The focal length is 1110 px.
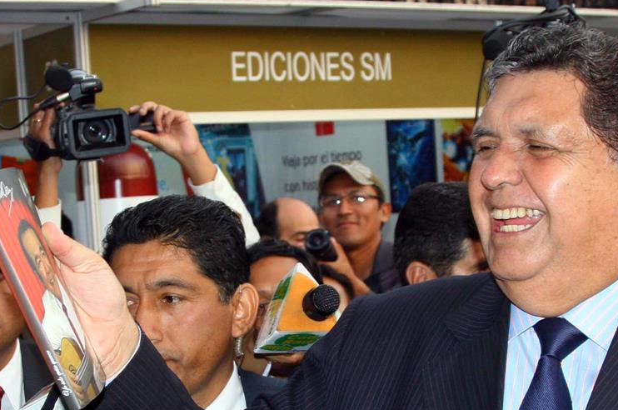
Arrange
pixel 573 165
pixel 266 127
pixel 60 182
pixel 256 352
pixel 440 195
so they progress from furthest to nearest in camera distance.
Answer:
pixel 266 127
pixel 60 182
pixel 440 195
pixel 256 352
pixel 573 165

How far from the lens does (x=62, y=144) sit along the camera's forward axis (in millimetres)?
4324

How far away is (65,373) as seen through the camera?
64.7 inches

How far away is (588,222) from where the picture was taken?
2225 millimetres

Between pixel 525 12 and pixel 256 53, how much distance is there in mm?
1580

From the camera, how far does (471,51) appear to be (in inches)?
250

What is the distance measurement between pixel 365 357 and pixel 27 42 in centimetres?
343

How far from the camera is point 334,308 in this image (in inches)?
128

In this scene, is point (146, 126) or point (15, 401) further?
point (146, 126)

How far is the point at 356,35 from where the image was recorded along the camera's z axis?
5984 mm

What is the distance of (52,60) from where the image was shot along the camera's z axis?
5199mm

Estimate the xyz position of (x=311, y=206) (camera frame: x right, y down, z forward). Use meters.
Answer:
(0.02, 0.01, 7.38)

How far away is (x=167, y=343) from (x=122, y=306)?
1086 millimetres

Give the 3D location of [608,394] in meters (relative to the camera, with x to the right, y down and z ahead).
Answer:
(0.57, 0.36, 2.13)

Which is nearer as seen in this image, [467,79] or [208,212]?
[208,212]

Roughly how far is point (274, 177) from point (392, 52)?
148 cm

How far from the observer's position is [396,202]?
23.0 feet

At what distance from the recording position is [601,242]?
224 cm

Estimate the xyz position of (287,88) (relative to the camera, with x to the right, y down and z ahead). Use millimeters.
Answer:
(-109, -596, 5726)

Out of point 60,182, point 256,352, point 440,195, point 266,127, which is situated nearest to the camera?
point 256,352

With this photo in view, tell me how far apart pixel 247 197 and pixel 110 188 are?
7.04 ft

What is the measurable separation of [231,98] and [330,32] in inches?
28.2

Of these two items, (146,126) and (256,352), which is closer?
(256,352)
